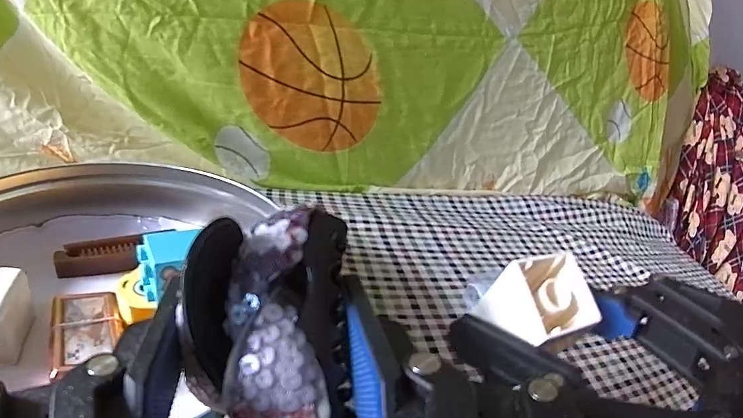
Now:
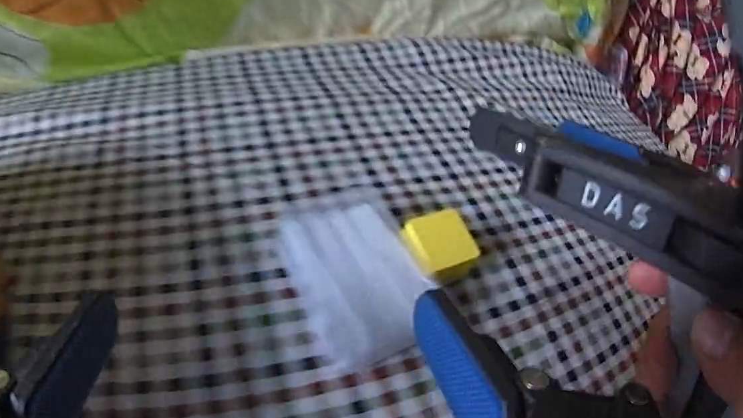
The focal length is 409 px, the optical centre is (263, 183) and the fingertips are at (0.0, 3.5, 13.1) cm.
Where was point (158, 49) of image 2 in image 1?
[351, 181]
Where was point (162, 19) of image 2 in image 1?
[363, 158]
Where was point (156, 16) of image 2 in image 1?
[361, 155]
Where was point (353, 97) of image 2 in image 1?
[488, 230]
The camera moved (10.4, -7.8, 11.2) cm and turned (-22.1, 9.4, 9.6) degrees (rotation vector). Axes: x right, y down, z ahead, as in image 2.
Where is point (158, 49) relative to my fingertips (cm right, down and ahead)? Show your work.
In image 1: (351, 181)
Lens distortion: too large to triangulate
Estimated depth ≈ 33.3 cm
Right of the camera ≈ -9.1 cm
Down from the camera ≈ -11.5 cm
Offset = (right, down, depth) − fingertips = (-9.1, -11.5, 33.3) − (0.0, 3.5, 13.1) = (-9.1, -15.0, 20.2) cm
Between the fingers? no
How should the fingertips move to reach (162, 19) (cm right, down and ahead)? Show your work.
In image 1: (363, 158)
Lens distortion: too large to triangulate
Estimated depth ≈ 30.8 cm
Right of the camera ≈ -8.2 cm
Down from the camera ≈ -13.4 cm
Offset = (right, down, depth) − fingertips = (-8.2, -13.4, 30.8) − (0.0, 3.5, 13.1) = (-8.2, -16.9, 17.7) cm
Between the fingers? no
